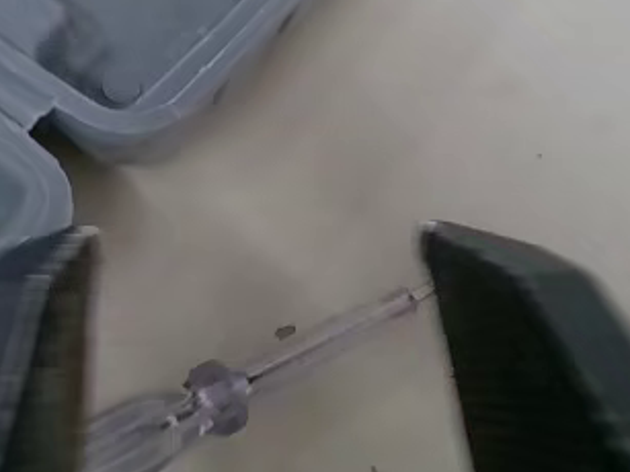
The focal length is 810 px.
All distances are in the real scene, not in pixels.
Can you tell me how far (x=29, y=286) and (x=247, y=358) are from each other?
0.089 m

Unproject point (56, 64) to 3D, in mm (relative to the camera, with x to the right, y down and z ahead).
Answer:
(-56, -38, 169)

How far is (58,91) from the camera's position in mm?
150

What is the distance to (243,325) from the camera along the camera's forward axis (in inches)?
6.32

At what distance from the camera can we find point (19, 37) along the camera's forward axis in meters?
0.162

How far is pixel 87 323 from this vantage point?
0.091 m

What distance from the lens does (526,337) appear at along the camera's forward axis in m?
0.076

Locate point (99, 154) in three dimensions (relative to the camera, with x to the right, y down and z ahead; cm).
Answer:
(-4.4, -1.7, 16.0)

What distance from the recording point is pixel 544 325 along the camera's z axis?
0.074 m

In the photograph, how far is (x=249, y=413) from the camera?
0.151m

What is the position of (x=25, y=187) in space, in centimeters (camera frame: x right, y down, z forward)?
(-5.3, -0.9, 14.1)

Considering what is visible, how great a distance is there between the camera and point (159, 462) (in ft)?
0.472

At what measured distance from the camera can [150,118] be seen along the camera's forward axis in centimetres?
15.1

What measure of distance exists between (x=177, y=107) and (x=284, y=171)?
0.035 metres
